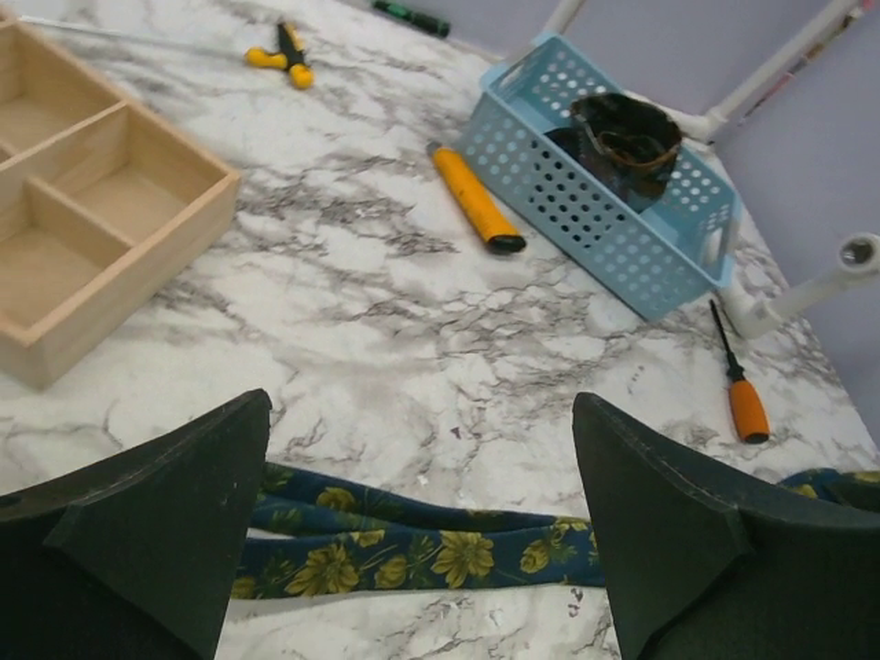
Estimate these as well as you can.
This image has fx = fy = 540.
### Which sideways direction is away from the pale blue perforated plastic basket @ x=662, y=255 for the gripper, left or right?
Left.

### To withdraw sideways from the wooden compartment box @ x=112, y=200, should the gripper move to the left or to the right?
Right.

